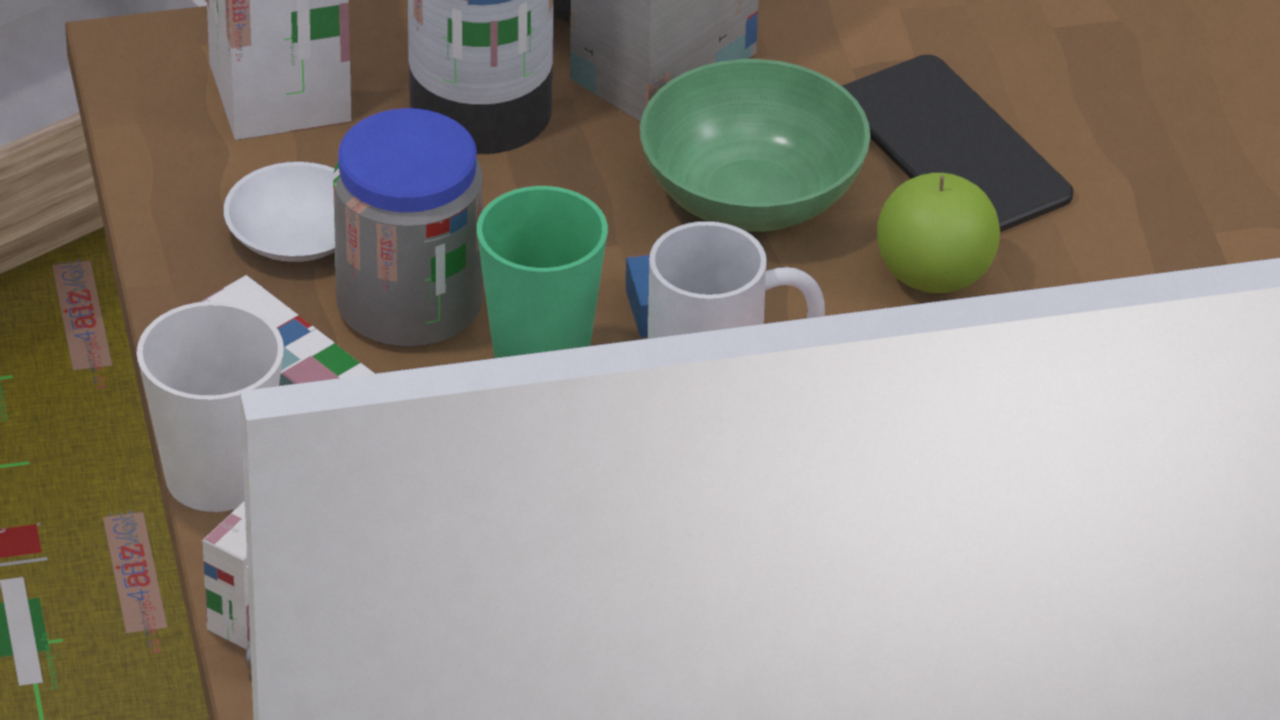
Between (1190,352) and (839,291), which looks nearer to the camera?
(1190,352)

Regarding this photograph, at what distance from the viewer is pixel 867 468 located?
269.6 cm

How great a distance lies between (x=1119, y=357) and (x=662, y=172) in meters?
0.729

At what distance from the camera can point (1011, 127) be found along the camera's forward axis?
11.387 feet

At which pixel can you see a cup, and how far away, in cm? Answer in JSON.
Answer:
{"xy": [541, 269], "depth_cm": 320.8}

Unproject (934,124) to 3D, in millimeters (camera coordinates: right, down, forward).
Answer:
(181, -145, 3471)

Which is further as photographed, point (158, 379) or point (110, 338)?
point (110, 338)

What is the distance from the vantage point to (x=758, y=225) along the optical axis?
336.8cm

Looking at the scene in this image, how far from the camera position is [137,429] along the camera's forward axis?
459.0 cm

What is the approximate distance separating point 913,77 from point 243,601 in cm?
63.3

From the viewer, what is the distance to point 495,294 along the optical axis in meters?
3.240

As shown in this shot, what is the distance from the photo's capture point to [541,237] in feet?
10.761

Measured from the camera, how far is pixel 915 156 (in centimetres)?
344.8

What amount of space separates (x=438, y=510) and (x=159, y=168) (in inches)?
32.70

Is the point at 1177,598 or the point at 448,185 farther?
the point at 448,185

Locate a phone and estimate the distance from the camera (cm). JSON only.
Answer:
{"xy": [957, 138], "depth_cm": 346.2}

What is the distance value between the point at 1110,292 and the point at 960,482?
123mm

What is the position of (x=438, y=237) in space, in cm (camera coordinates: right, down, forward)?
(-11.6, -7.1, 326.5)

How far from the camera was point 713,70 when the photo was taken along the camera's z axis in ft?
11.308
